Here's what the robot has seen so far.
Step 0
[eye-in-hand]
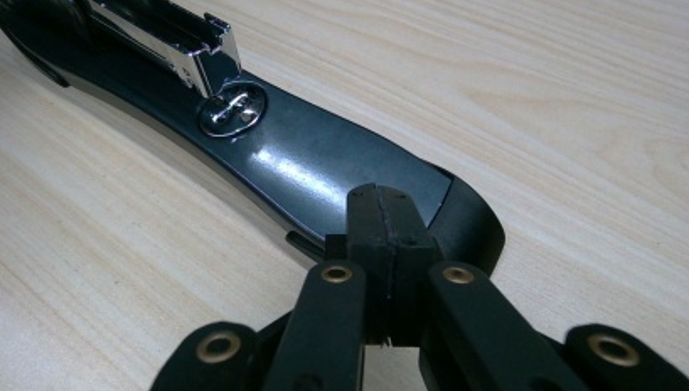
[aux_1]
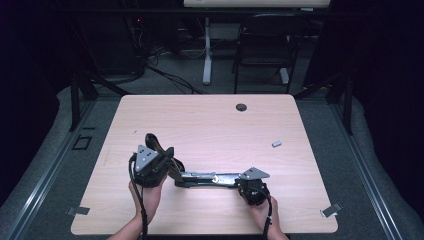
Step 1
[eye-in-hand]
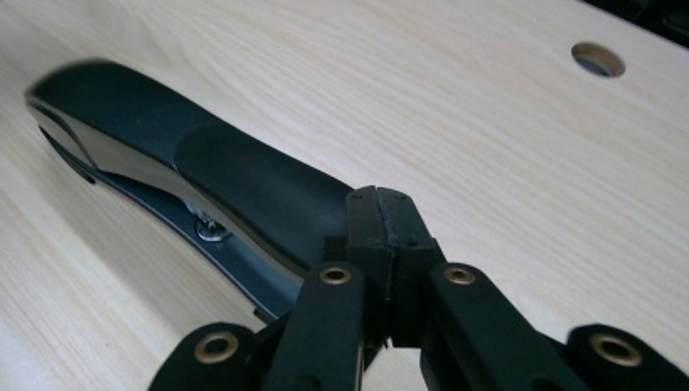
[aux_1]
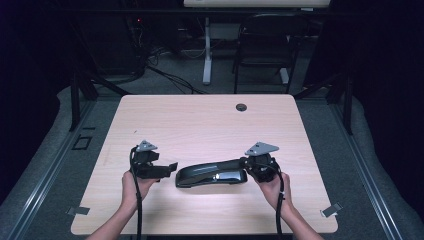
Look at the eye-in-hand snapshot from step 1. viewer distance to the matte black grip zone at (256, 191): 4.8 in.
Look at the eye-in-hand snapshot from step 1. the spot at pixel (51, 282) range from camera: 7.4 in.
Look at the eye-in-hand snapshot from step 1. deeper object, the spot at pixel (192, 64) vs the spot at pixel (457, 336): The spot at pixel (192, 64).
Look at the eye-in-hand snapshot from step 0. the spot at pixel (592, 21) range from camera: 7.5 in.
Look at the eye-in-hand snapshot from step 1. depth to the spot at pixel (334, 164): 9.6 in.
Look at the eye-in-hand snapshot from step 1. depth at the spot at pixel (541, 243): 9.0 in.
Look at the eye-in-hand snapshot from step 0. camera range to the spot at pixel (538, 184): 5.5 in.
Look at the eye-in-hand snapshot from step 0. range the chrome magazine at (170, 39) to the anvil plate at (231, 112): 1.2 in.
